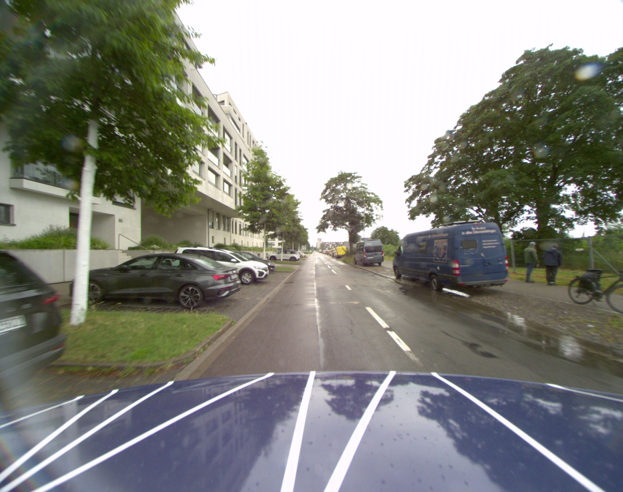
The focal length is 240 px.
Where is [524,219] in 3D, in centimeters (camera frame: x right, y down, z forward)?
(1567, -197, 1742)

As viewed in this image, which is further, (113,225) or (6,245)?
(113,225)

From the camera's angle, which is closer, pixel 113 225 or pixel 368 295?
pixel 368 295

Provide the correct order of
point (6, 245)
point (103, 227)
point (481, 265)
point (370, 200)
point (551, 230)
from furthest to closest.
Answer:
point (370, 200) → point (551, 230) → point (103, 227) → point (6, 245) → point (481, 265)

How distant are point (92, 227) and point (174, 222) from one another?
47.0 ft

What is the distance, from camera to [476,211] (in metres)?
22.0

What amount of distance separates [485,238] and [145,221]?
33202mm

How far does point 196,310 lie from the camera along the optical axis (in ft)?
20.1

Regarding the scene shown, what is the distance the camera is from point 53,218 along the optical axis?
11409mm

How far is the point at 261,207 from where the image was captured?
19.1 m

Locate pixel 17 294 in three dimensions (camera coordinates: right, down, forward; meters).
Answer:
(-2.89, 0.48, 2.33)

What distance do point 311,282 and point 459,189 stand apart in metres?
20.8

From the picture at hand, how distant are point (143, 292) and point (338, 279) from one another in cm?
959

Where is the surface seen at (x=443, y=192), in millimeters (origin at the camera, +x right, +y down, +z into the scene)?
(11779, -4748, 21322)

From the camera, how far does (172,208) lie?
6.35 metres

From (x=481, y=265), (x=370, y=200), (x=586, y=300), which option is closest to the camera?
(x=586, y=300)

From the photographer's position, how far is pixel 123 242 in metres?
15.5

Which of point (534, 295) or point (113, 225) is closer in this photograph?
point (534, 295)

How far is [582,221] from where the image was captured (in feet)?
52.1

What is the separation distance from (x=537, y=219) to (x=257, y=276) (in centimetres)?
1948

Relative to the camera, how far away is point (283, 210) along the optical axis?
19.5m

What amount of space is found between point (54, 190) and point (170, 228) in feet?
60.7

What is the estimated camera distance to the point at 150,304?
610cm
